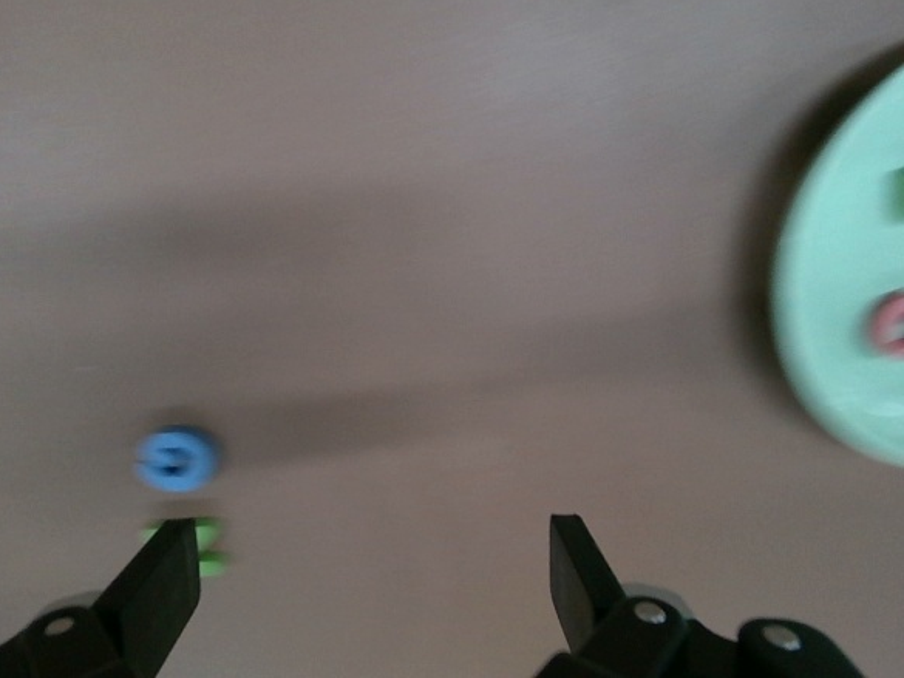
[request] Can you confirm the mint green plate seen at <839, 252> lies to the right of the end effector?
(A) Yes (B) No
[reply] A
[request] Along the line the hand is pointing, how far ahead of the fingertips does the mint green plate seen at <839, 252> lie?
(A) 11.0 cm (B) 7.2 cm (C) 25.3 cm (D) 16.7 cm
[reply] A
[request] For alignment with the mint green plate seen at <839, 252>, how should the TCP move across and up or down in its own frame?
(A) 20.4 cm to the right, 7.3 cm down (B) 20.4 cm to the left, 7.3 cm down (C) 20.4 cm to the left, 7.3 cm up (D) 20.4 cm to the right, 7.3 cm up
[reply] D
